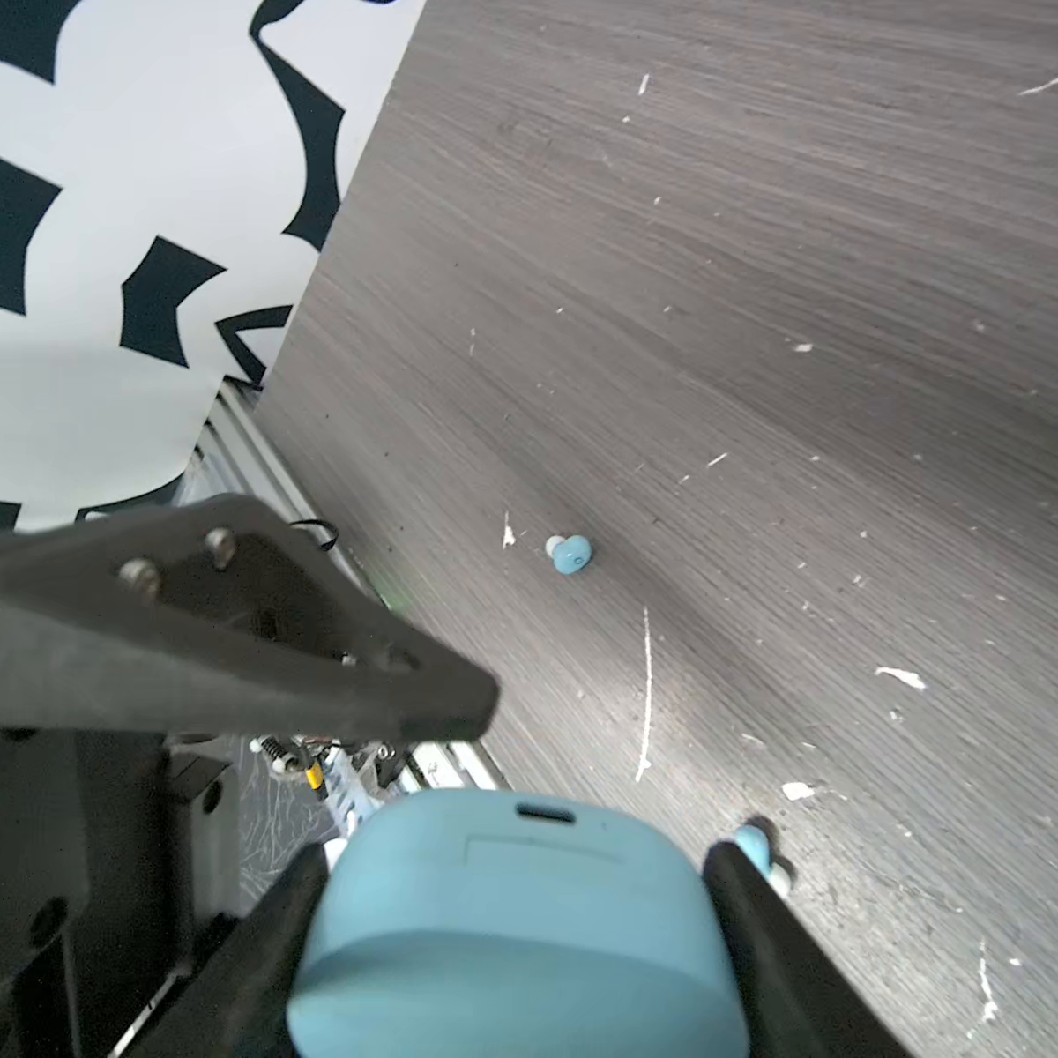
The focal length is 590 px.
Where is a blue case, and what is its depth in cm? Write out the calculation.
Position in the image: (507, 944)
Edges: (312, 923), (717, 923)
Size in the image = 717 - 312 = 405 px
Physical size ~ 5.6 cm
Depth = focal length * physical size / size in the image = 590 * 5.6 / 405 = 8.2 cm
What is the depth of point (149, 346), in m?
0.526
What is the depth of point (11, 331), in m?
0.466
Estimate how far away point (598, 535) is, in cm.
31.9
